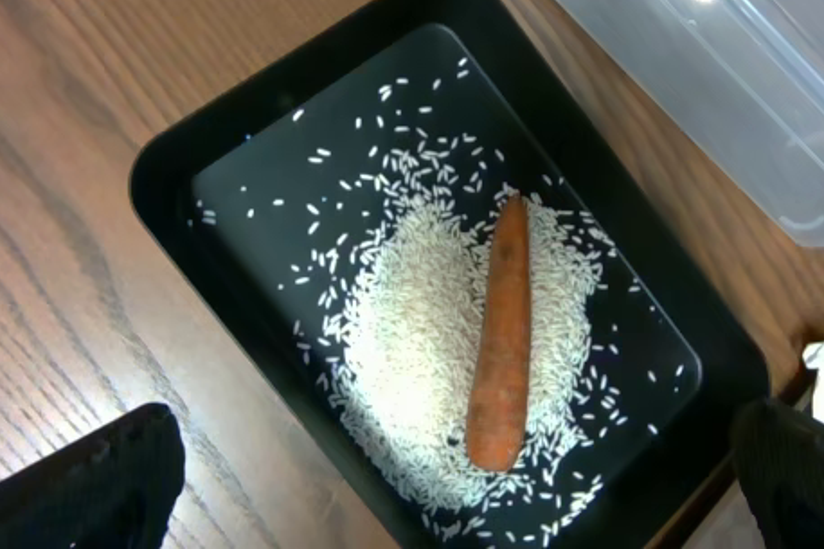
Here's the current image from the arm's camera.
Take the carrot as the reference point: in the frame, is the black tray at column 436, row 29 up or down from it?

Up.

Robot gripper fingers open to 9.6 millimetres: is the carrot narrow enough to fit between them? Return a boolean.

False

